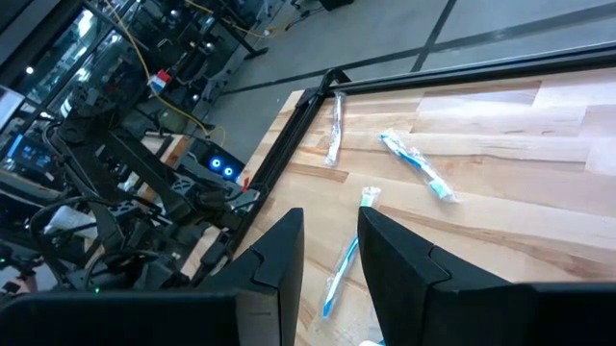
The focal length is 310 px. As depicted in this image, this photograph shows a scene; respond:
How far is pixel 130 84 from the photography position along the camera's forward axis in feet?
12.716

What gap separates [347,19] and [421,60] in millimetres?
1473

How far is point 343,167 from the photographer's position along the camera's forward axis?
582 mm

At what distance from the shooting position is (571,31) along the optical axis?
138.3 centimetres

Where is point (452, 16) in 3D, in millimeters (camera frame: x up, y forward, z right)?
(1005, 2027, 956)

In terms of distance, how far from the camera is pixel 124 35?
144.81 inches

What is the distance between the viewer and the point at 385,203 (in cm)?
46.9

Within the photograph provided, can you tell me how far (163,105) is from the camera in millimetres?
4332

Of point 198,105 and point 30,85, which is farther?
point 198,105

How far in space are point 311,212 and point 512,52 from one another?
155.2 cm

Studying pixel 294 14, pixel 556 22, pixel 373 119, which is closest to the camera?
pixel 373 119

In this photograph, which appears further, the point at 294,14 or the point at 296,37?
the point at 294,14

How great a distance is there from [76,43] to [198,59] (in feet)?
4.760

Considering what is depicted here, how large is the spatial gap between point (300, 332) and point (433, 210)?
25.3 centimetres

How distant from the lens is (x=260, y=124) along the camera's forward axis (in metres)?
3.253

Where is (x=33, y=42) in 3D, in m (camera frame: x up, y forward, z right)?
(1.484, 3.600, -3.163)

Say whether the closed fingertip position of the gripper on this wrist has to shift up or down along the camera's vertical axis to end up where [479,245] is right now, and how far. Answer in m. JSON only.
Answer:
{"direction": "down", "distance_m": 0.065}

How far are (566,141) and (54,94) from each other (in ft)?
15.666

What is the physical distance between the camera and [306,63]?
3270mm

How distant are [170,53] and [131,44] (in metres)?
0.479

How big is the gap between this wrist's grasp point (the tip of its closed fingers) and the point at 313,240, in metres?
0.433

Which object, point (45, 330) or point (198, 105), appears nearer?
point (45, 330)

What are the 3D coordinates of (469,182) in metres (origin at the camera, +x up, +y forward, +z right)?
(-0.014, 0.396, 0.207)

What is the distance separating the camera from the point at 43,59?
3.629 meters

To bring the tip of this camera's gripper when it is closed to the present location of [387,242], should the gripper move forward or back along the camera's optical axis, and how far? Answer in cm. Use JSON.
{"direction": "back", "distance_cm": 3.1}

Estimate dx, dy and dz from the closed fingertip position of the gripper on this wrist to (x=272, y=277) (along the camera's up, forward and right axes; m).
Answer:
(-0.002, -0.048, -0.017)

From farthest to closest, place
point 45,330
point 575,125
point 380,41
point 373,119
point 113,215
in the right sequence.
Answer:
point 380,41, point 373,119, point 113,215, point 575,125, point 45,330
